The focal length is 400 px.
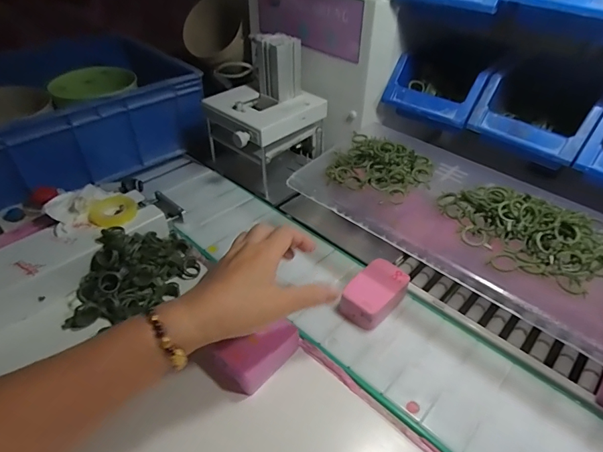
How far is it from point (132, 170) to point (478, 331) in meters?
0.524

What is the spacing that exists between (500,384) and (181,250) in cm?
37.6

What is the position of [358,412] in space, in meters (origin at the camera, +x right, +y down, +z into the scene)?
(0.078, 0.257, 0.552)

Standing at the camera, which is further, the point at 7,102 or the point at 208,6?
the point at 208,6

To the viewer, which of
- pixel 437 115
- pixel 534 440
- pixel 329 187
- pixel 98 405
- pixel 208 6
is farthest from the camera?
pixel 208 6

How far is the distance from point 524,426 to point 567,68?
0.446m

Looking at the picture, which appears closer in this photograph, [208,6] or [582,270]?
[582,270]

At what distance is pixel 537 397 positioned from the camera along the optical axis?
35.5cm

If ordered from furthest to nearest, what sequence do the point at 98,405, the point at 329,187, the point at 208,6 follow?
the point at 208,6 > the point at 329,187 > the point at 98,405

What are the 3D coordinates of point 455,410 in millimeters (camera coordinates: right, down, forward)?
(135, 162, 349)

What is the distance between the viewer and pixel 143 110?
588 millimetres

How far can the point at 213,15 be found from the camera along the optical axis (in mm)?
736

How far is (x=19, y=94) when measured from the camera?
56.6cm

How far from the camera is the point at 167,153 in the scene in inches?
26.01

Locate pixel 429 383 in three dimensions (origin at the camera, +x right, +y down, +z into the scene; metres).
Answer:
(0.118, 0.145, 0.367)

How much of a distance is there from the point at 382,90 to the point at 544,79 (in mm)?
216

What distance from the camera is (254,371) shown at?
1.174 ft

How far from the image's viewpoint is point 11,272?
421mm

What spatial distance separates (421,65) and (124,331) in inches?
19.20

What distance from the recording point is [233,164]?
0.644 meters

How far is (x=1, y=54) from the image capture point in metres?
0.678

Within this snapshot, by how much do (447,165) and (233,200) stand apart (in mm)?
288

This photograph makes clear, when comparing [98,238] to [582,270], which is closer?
[582,270]
